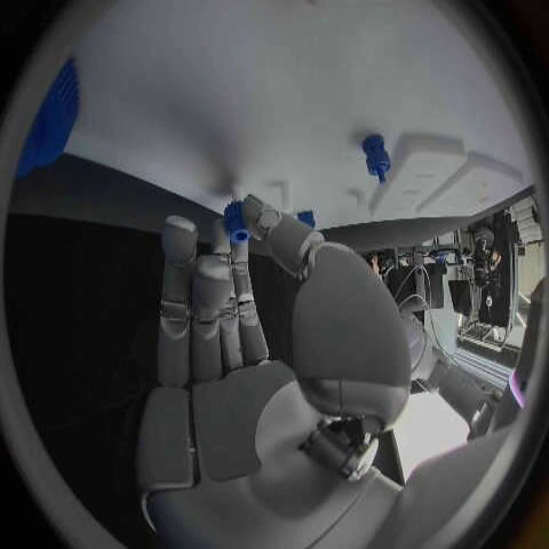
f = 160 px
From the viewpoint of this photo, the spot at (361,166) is 91 millimeters away.
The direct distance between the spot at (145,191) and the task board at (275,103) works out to 121 millimeters.
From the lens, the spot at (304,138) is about 73 millimeters away.
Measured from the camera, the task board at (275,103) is 52 millimeters away.
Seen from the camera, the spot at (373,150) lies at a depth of 66 millimeters.
